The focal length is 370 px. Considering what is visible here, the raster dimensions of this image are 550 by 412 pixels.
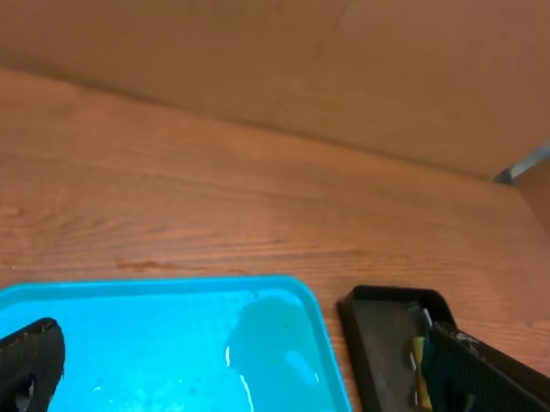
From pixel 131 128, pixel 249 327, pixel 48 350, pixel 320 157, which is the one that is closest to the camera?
pixel 48 350

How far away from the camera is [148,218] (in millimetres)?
503

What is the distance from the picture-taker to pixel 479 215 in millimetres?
908

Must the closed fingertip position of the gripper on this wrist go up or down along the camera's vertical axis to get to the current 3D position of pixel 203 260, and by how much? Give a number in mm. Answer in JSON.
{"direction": "down", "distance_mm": 41}

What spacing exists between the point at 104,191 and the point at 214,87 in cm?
26.3

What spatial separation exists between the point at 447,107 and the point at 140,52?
0.593m

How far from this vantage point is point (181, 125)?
632 millimetres

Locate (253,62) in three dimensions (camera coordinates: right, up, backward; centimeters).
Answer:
(-3.6, 23.2, -60.1)

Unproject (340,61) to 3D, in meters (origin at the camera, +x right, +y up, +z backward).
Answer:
(0.108, 0.241, -0.630)

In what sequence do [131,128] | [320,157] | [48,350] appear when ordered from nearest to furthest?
1. [48,350]
2. [131,128]
3. [320,157]

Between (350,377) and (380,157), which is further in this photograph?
(380,157)

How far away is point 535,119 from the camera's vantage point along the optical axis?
0.858 metres

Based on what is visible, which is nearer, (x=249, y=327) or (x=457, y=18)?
(x=249, y=327)

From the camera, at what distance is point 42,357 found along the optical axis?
0.268 feet

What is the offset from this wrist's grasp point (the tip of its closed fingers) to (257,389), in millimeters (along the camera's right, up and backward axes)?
(-13, -184, -343)

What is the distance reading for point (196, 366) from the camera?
420 millimetres

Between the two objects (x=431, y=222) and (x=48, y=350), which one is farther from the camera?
(x=431, y=222)

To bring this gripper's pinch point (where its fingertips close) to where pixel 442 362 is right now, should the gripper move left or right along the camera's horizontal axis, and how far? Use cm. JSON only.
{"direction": "right", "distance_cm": 4.8}

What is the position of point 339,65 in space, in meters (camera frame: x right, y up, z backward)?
(0.108, 0.237, -0.639)

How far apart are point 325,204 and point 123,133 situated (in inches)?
14.49

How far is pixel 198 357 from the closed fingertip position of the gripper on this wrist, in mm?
372

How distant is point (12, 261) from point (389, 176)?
0.706 m

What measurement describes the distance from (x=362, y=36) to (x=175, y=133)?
1.107ft

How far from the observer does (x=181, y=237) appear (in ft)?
1.676

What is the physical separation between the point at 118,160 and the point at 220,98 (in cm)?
21.9

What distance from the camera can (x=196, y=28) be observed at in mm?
534

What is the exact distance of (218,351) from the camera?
0.442m
